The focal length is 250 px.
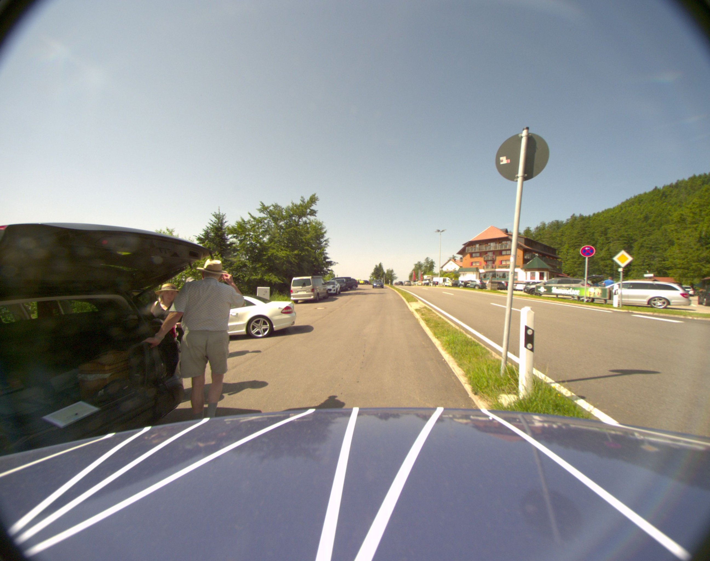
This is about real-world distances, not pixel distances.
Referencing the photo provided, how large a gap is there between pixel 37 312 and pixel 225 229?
74.1ft

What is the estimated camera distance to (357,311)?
1340 cm

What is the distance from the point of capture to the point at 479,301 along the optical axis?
1672 cm

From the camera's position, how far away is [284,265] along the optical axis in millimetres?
24238

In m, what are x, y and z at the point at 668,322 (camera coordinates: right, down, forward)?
(10.94, 1.38, 8.74)

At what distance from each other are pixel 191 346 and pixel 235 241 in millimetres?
25952

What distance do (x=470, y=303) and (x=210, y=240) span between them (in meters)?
20.4

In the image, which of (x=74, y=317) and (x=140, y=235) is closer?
(x=74, y=317)

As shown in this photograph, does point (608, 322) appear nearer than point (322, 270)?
Yes

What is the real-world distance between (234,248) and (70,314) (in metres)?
21.0

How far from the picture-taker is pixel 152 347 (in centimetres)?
219

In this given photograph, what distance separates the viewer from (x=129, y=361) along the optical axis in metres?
2.36

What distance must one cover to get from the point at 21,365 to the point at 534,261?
3341 inches

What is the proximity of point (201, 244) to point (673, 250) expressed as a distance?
8388cm

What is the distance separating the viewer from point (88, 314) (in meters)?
2.19

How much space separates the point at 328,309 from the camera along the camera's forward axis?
1499 centimetres

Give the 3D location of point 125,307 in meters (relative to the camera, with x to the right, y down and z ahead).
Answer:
(-2.27, 0.23, 2.45)

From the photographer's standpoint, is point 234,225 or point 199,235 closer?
point 199,235

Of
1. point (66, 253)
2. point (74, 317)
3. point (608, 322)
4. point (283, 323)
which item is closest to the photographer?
point (66, 253)

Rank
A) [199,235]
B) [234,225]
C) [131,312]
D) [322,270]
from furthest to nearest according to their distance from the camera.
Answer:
[322,270] > [234,225] > [199,235] > [131,312]

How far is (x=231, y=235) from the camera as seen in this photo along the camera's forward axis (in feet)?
69.5

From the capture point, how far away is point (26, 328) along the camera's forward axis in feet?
5.93

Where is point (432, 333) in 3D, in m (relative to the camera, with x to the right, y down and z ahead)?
(2.26, 1.49, 7.34)
